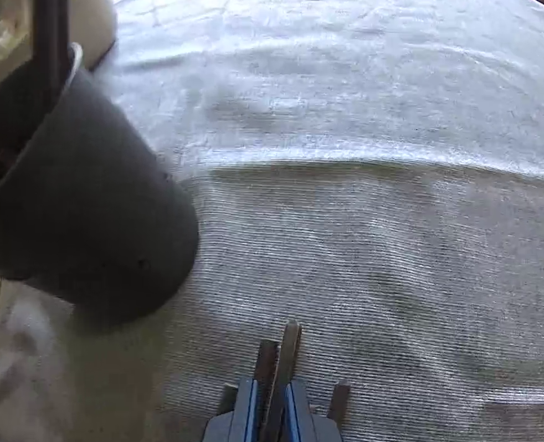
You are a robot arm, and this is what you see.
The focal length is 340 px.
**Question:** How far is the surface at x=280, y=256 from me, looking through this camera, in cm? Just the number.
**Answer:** 15

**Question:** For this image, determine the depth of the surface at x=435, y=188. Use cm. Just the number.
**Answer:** 15

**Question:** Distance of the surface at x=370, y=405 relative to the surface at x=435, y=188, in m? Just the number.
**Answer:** 0.10

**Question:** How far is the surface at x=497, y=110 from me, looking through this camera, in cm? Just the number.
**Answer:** 17

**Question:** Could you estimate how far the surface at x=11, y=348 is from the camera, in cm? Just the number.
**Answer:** 16

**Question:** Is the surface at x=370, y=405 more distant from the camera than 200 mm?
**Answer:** nope

